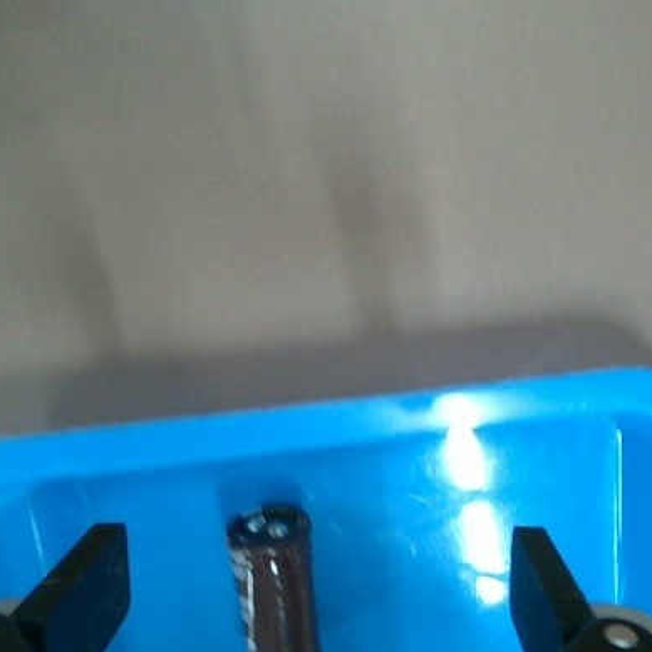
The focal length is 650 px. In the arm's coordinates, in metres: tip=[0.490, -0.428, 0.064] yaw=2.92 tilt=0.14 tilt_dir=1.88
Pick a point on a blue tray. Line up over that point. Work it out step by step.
Blue tray: at (416, 485)
Spot straight below the gripper: (317, 448)
Error right in the picture ≈ 0.036 m
Error up in the picture ≈ -0.017 m
Picture right, in the arm's axes = (cos(yaw), sin(yaw)) = (cos(2.92), sin(2.92)) = (-0.976, 0.220)
Picture up, in the arm's axes = (-sin(yaw), cos(yaw)) = (-0.220, -0.976)
Move = error right × picture right + error up × picture up = 0.036 × (-0.976, 0.220) + (-0.017) × (-0.220, -0.976) = (-0.031, 0.025) m
New position = tip + move = (0.490, -0.428) + (-0.031, 0.025) = (0.459, -0.403) m
Length of the move = √((-0.031)² + 0.025²) = 0.040 m
Lined up to begin with (within 0.02 m)? 0.040 ≥ 0.02, so no
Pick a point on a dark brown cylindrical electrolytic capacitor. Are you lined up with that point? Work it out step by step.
Dark brown cylindrical electrolytic capacitor: at (267, 538)
Spot straight below the gripper: (317, 448)
Error right in the picture ≈ -0.019 m
Error up in the picture ≈ -0.022 m
Picture right, in the arm's axes = (cos(yaw), sin(yaw)) = (cos(2.92), sin(2.92)) = (-0.976, 0.220)
Picture up, in the arm's axes = (-sin(yaw), cos(yaw)) = (-0.220, -0.976)
Move = error right × picture right + error up × picture up = -0.019 × (-0.976, 0.220) + (-0.022) × (-0.220, -0.976) = (0.023, 0.017) m
New position = tip + move = (0.490, -0.428) + (0.023, 0.017) = (0.513, -0.411) m
Length of the move = √(0.023² + 0.017²) = 0.029 m
Lined up (within 0.02 m)? 0.029 ≥ 0.02, so no
